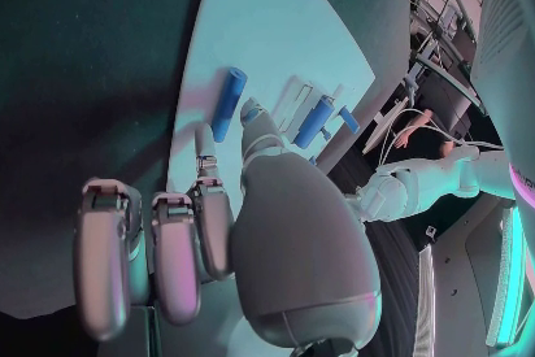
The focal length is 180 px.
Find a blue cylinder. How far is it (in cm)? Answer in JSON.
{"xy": [316, 120], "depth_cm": 19.4}
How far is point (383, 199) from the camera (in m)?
0.327
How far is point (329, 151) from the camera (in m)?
0.492
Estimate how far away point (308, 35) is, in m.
0.133
